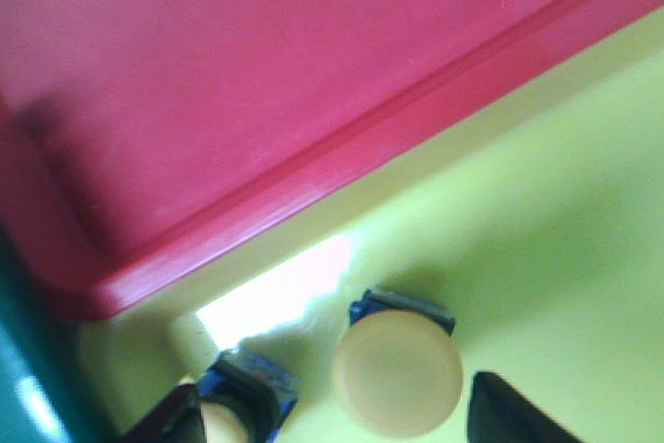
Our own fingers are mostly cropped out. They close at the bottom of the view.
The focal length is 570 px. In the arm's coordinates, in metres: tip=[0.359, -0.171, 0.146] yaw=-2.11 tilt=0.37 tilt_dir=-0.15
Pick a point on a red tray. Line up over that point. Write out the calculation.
Red tray: at (140, 133)
Where the gripper would land: (369, 372)
Gap right in the image ≈ -0.103 m
Gap up in the image ≈ 0.089 m
Image right, in the arm's axes = (cos(yaw), sin(yaw)) = (cos(-2.11), sin(-2.11)) = (-0.513, -0.858)
Image up, in the arm's axes = (-sin(yaw), cos(yaw)) = (0.858, -0.513)
Move = gap right × image right + gap up × image up = -0.103 × (-0.513, -0.858) + 0.089 × (0.858, -0.513) = (0.129, 0.043) m
New position = tip + move = (0.359, -0.171) + (0.129, 0.043) = (0.488, -0.128) m
Distance to move = √(0.129² + 0.043²) = 0.136 m
Lined up before the move (within 0.02 m)? 0.136 ≥ 0.02, so no
